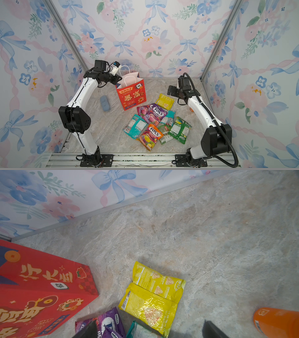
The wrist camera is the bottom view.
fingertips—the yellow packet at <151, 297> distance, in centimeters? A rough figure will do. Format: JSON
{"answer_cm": 17}
